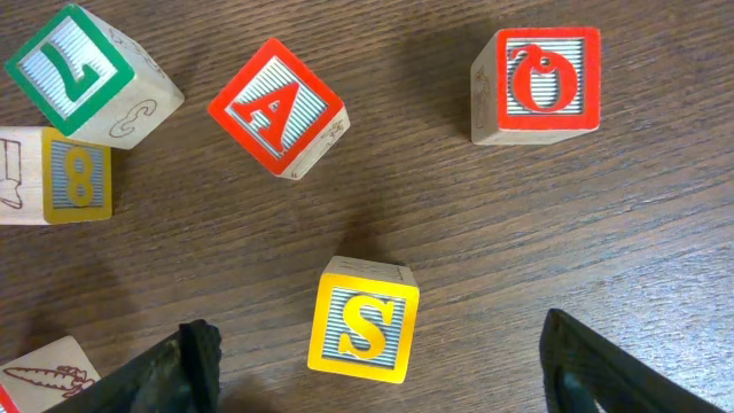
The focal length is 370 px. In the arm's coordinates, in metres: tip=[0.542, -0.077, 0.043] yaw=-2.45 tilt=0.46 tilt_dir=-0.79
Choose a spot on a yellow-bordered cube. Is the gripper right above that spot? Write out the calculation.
Yellow-bordered cube: at (368, 297)
Going straight down, the gripper lands at: (367, 320)
Gap right in the image ≈ 0.000 m
Gap up in the image ≈ 0.006 m
Image right, in the arm's axes = (cos(yaw), sin(yaw)) = (cos(-2.45), sin(-2.45)) = (-0.770, -0.638)
Image up, in the arm's axes = (-sin(yaw), cos(yaw)) = (0.638, -0.770)
Move = gap right · image right + gap up · image up = 0.000 · (-0.770, -0.638) + 0.006 · (0.638, -0.770) = (0.004, -0.005) m
Target = tip + move = (0.542, -0.077) + (0.004, -0.005) = (0.546, -0.082) m
Length of the move = √(0.004² + (-0.005)²) = 0.006 m
Lined up (within 0.02 m)? 0.006 < 0.02, so yes
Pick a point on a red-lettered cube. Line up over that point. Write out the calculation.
Red-lettered cube: at (276, 108)
Going straight down, the gripper lands at: (367, 320)
Gap right in the image ≈ -0.028 m
Gap up in the image ≈ 0.063 m
Image right, in the arm's axes = (cos(yaw), sin(yaw)) = (cos(-2.45), sin(-2.45)) = (-0.770, -0.638)
Image up, in the arm's axes = (-sin(yaw), cos(yaw)) = (0.638, -0.770)
Move = gap right · image right + gap up · image up = -0.028 · (-0.770, -0.638) + 0.063 · (0.638, -0.770) = (0.062, -0.031) m
Target = tip + move = (0.542, -0.077) + (0.062, -0.031) = (0.604, -0.108) m
Length of the move = √(0.062² + (-0.031)²) = 0.069 m
Lined up before the move (within 0.02 m)? 0.069 ≥ 0.02, so no
